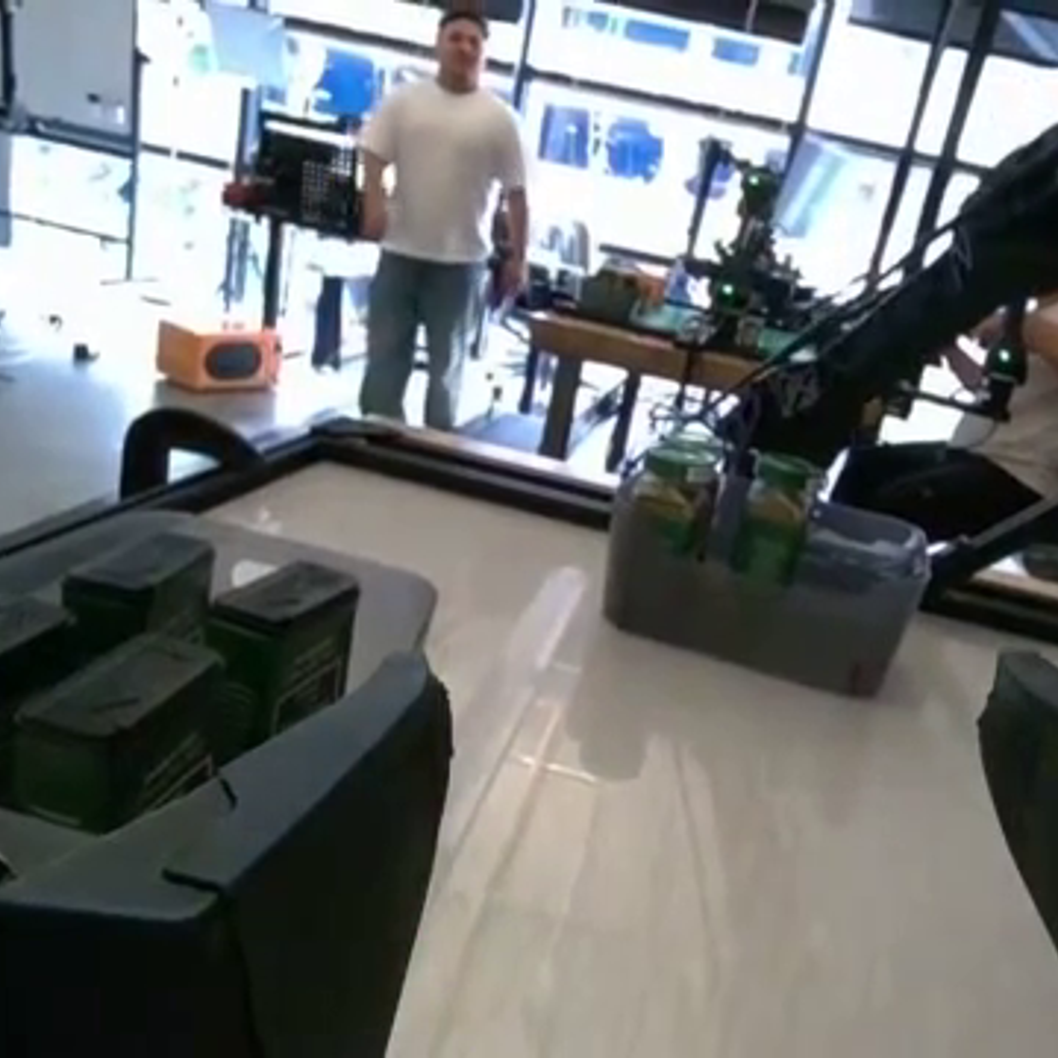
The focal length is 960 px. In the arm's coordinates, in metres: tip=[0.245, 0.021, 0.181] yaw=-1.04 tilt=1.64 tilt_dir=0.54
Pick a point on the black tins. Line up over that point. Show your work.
Black tins: at (92, 692)
Where the gripper would land: below the picture
Offset right in the picture: about -0.142 m
Offset up in the picture: about 0.143 m
Picture right, in the arm's axes = (cos(yaw), sin(yaw)) = (cos(-1.04), sin(-1.04)) = (0.506, -0.862)
Picture up, in the arm's axes = (-sin(yaw), cos(yaw)) = (0.862, 0.506)
Move = offset right * picture right + offset up * picture up = -0.142 * (0.506, -0.862) + 0.143 * (0.862, 0.506) = (0.051, 0.195) m
Goal = tip + move = (0.245, 0.021) + (0.051, 0.195) = (0.296, 0.216) m
Length of the move = sqrt(0.051^2 + 0.195^2) = 0.202 m
Lined up before the move (within 0.02 m)? 0.202 >= 0.02, so no
